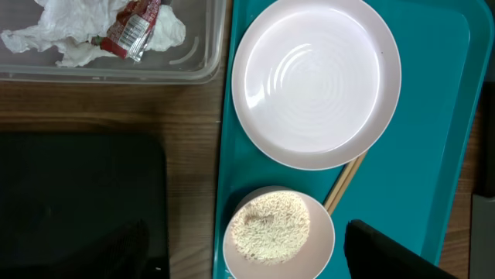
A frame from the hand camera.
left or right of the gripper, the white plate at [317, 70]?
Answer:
From what I can see, right.
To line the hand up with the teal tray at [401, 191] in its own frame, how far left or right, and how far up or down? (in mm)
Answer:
Move 199 mm to the right and 130 mm down.
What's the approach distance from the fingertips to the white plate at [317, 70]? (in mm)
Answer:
Approximately 212 mm.
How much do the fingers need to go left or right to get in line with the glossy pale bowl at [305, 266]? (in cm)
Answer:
6.6 cm to the right.
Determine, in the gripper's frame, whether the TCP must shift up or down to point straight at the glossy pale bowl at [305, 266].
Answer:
Go down.
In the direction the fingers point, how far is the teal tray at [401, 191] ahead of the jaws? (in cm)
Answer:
19.3 cm ahead.
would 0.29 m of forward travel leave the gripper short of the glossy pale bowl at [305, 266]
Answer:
no
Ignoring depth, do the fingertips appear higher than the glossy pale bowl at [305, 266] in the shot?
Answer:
Yes.
